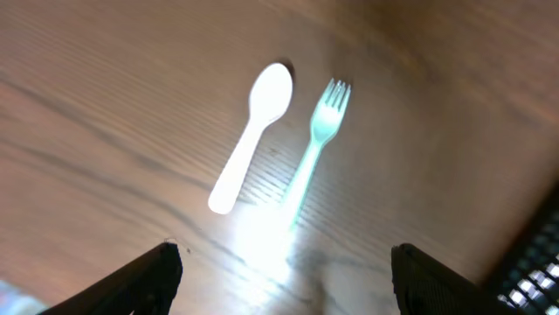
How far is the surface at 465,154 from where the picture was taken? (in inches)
10 inches.
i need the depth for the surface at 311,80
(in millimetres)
263 millimetres or so.
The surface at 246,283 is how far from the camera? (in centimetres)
Close to 32 centimetres.
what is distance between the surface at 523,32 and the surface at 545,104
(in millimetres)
roughly 62 millimetres
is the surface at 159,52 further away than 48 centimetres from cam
no
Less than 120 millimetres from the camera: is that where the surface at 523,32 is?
no
